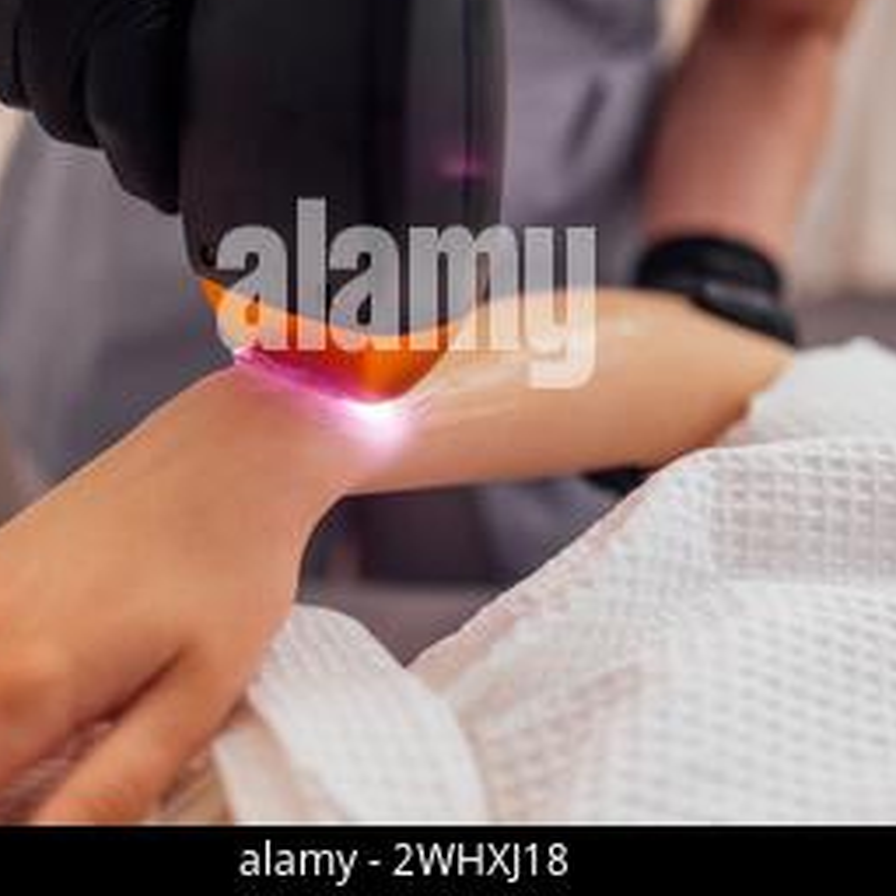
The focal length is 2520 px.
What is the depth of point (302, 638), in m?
0.731
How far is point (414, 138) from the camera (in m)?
0.635
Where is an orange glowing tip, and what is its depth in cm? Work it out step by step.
Position in the image: (327, 348)
Edge pixels: (204, 295), (432, 369)
Apparent size = √((432 - 204)² + (369 - 295)²) = 240 px
Actual size ≈ 6.7 cm
Distance from the camera = focal length × actual size / apparent size = 2520 × 6.7 / 240 = 70.3 cm
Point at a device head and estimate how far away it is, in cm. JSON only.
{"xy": [344, 113], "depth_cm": 63.3}
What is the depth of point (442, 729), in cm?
69.2
